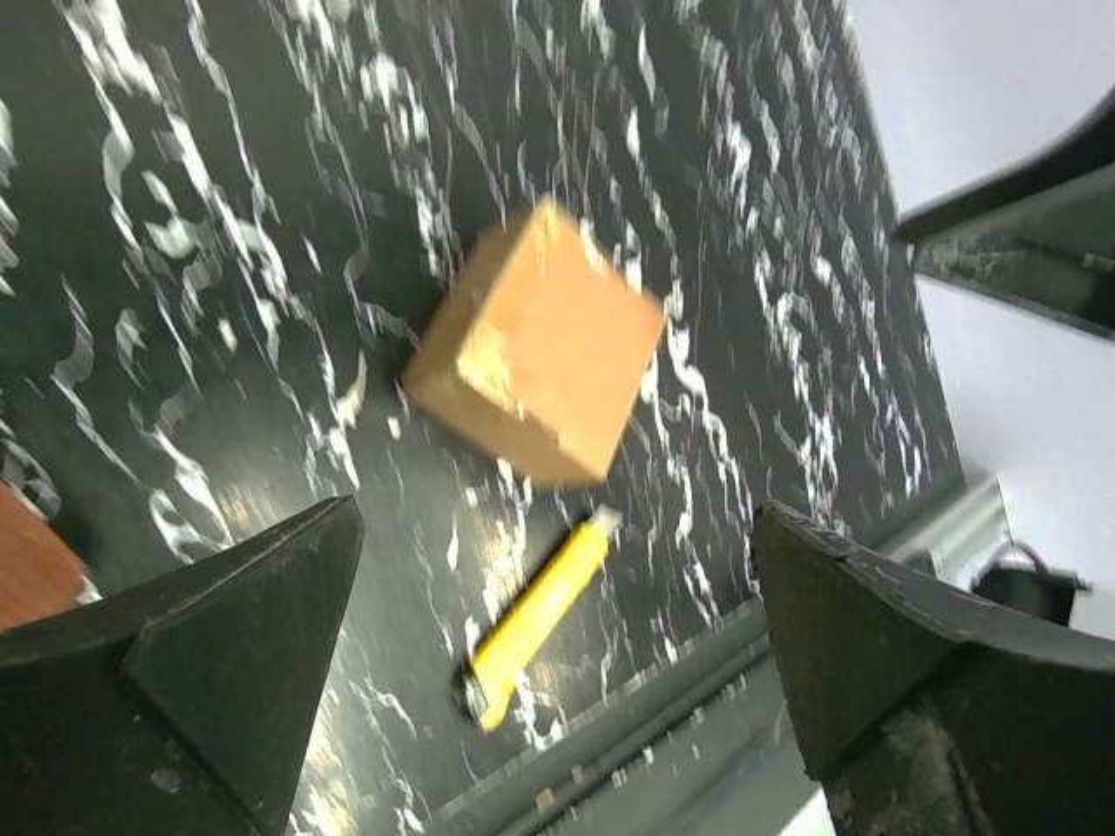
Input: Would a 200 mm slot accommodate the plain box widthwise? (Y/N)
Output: Y.
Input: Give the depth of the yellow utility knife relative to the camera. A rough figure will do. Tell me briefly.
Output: Somewhere near 357 mm.
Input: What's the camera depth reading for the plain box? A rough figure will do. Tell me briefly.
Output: Estimated at 339 mm.
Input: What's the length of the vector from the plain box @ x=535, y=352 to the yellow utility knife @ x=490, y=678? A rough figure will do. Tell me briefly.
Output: roughly 172 mm
